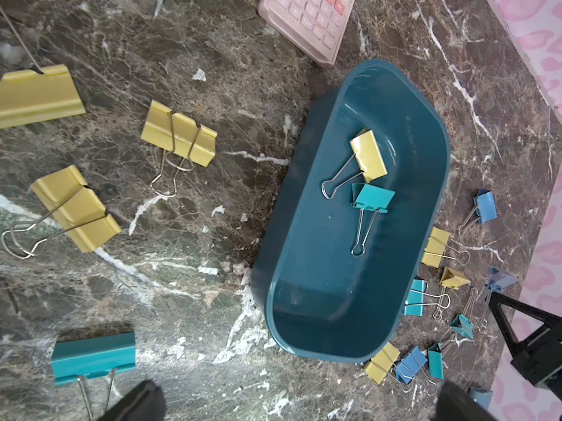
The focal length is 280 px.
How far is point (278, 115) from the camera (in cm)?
26.6
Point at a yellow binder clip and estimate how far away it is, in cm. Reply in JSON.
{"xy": [76, 208], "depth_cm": 18.6}
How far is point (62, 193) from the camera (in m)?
0.181
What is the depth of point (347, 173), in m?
0.314
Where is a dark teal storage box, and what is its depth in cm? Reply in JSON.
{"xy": [330, 298], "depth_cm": 32.9}
